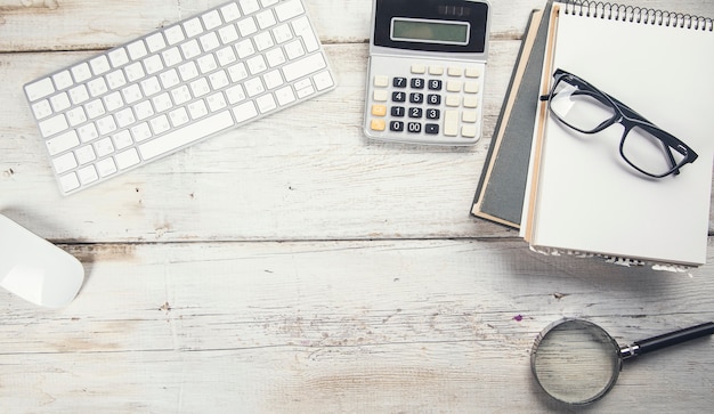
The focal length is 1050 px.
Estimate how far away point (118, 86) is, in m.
0.98
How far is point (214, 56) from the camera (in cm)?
97.9
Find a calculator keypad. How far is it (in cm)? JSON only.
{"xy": [426, 103], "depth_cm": 96.8}
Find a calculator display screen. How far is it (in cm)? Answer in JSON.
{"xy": [430, 31], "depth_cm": 97.7}
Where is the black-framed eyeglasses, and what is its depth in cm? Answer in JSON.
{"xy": [611, 112], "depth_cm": 95.6}
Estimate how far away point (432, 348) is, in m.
0.99
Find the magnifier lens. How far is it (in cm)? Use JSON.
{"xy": [575, 360], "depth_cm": 98.0}
